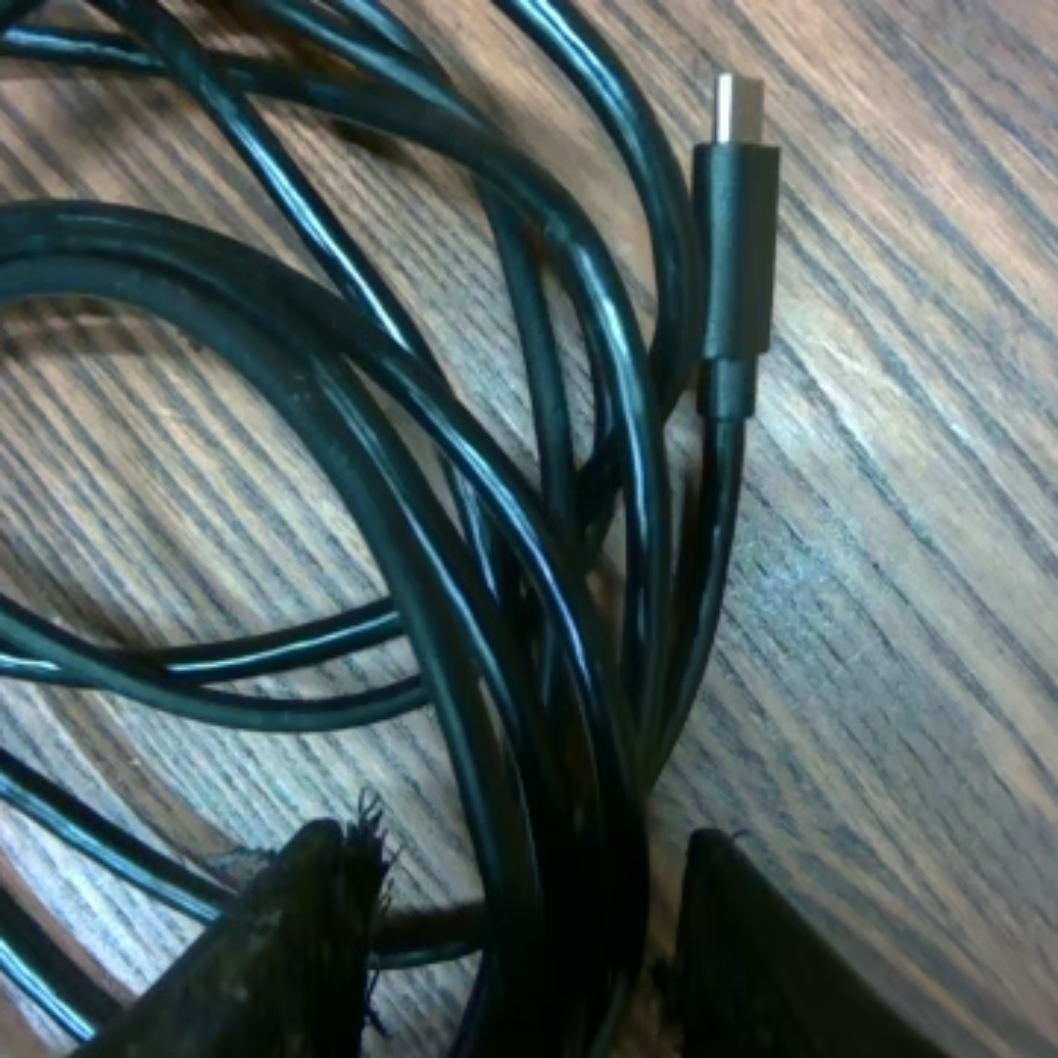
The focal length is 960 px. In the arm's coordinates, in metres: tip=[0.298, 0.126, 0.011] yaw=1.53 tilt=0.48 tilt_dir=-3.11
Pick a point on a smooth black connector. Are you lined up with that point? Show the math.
Smooth black connector: at (736, 163)
Going straight down, the gripper lands at: (533, 874)
Gap right in the picture ≈ 0.022 m
Gap up in the picture ≈ 0.075 m
Picture right, in the arm's axes = (cos(yaw), sin(yaw)) = (cos(1.53), sin(1.53)) = (0.041, 0.999)
Picture up, in the arm's axes = (-sin(yaw), cos(yaw)) = (-0.999, 0.041)
Move = gap right × picture right + gap up × picture up = 0.022 × (0.041, 0.999) + 0.075 × (-0.999, 0.041) = (-0.074, 0.025) m
Goal = tip + move = (0.298, 0.126) + (-0.074, 0.025) = (0.224, 0.151) m
Distance to move = √((-0.074)² + 0.025²) = 0.078 m
Lined up (within 0.02 m)? 0.078 ≥ 0.02, so no
